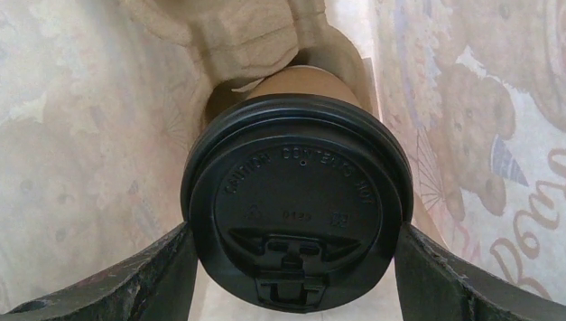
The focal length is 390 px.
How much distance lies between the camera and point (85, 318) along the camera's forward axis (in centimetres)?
7.1

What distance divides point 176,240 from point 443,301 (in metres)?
0.080

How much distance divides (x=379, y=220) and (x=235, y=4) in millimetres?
141

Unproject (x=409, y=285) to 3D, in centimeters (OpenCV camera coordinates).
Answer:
(4.1, 4.1, 12.3)

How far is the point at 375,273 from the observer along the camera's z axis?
0.465 feet

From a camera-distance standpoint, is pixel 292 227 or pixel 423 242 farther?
pixel 292 227

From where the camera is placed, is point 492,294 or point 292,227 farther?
point 292,227

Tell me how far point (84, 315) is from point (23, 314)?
1.0cm

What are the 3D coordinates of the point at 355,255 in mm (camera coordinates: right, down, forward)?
(27, 35, 141)

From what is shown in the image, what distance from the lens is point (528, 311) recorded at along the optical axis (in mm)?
67

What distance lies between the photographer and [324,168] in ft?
0.415

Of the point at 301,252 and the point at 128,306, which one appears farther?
the point at 301,252

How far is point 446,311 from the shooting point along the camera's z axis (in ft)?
0.299

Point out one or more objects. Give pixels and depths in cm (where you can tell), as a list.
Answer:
- smooth plastic lid [296, 198]: 13.3 cm
- takeout coffee [314, 80]

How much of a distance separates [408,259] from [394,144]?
3.8 centimetres

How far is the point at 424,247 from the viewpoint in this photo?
0.113 meters

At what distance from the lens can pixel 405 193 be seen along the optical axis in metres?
0.132

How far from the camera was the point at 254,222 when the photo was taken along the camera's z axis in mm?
138
